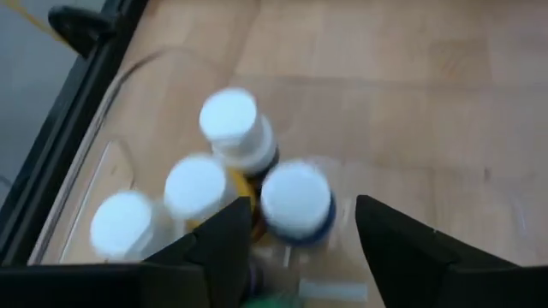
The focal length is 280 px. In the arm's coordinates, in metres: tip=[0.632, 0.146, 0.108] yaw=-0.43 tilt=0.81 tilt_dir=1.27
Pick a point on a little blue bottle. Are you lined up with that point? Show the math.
Little blue bottle: pixel (296, 201)
Going straight down, the gripper lands at: (302, 205)
Gap right in the picture ≈ -0.001 m
Gap up in the picture ≈ -0.002 m
Picture right, in the arm's axes = (cos(yaw), sin(yaw)) = (cos(-0.43), sin(-0.43)) = (0.909, -0.417)
Picture up, in the arm's axes = (-sin(yaw), cos(yaw)) = (0.417, 0.909)
Move = gap right · picture right + gap up · picture up = -0.001 · (0.909, -0.417) + (-0.002) · (0.417, 0.909) = (-0.002, -0.001) m
Goal = tip + move = (0.632, 0.146) + (-0.002, -0.001) = (0.630, 0.145) m
Distance to move = √((-0.002)² + (-0.001)²) = 0.002 m
Lined up (within 0.02 m)? 0.002 < 0.02, so yes
